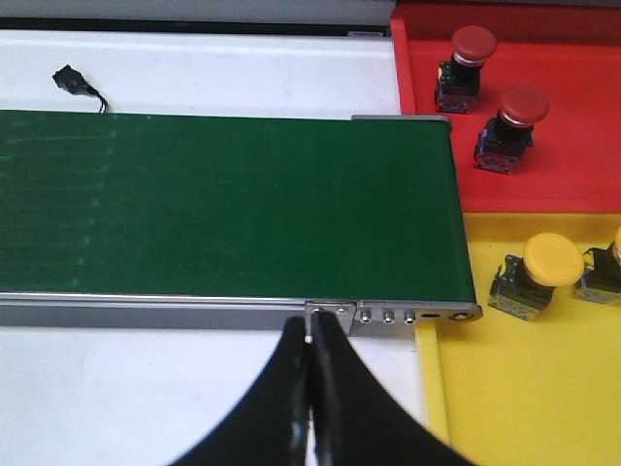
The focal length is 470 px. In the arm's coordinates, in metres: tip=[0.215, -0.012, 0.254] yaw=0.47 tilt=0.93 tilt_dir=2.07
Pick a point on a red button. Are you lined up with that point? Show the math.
Red button: pixel (473, 41)
Going straight down, the gripper lands at: (332, 463)
Gap right in the image: about 0.135 m
Gap up in the image: about 0.304 m
Image right, in the arm's axes = (cos(yaw), sin(yaw)) = (cos(0.47), sin(0.47)) = (0.892, 0.453)
Image up, in the arm's axes = (-sin(yaw), cos(yaw)) = (-0.453, 0.892)
Move = gap right * image right + gap up * image up = 0.135 * (0.892, 0.453) + 0.304 * (-0.453, 0.892) = (-0.017, 0.332) m
Target = tip + move = (0.215, -0.012) + (-0.017, 0.332) = (0.198, 0.320) m
Length of the move = sqrt((-0.017)^2 + 0.332^2) = 0.332 m
Lined up (within 0.02 m)? 0.332 >= 0.02, so no
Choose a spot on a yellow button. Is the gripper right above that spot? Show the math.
Yellow button: pixel (553, 259)
Going straight down, the gripper lands at: (332, 463)
Gap right in the image: about 0.146 m
Gap up in the image: about 0.103 m
Image right, in the arm's axes = (cos(yaw), sin(yaw)) = (cos(0.47), sin(0.47)) = (0.892, 0.453)
Image up, in the arm's axes = (-sin(yaw), cos(yaw)) = (-0.453, 0.892)
Move = gap right * image right + gap up * image up = 0.146 * (0.892, 0.453) + 0.103 * (-0.453, 0.892) = (0.084, 0.158) m
Target = tip + move = (0.215, -0.012) + (0.084, 0.158) = (0.299, 0.146) m
Length of the move = sqrt(0.084^2 + 0.158^2) = 0.179 m
Lined up (within 0.02 m)? 0.179 >= 0.02, so no
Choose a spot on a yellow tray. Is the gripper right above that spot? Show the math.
Yellow tray: pixel (520, 392)
Going straight down, the gripper lands at: (332, 463)
Gap right in the image: about 0.135 m
Gap up in the image: about 0.040 m
Image right, in the arm's axes = (cos(yaw), sin(yaw)) = (cos(0.47), sin(0.47)) = (0.892, 0.453)
Image up, in the arm's axes = (-sin(yaw), cos(yaw)) = (-0.453, 0.892)
Move = gap right * image right + gap up * image up = 0.135 * (0.892, 0.453) + 0.040 * (-0.453, 0.892) = (0.102, 0.097) m
Target = tip + move = (0.215, -0.012) + (0.102, 0.097) = (0.317, 0.085) m
Length of the move = sqrt(0.102^2 + 0.097^2) = 0.141 m
Lined up (within 0.02 m)? 0.141 >= 0.02, so no
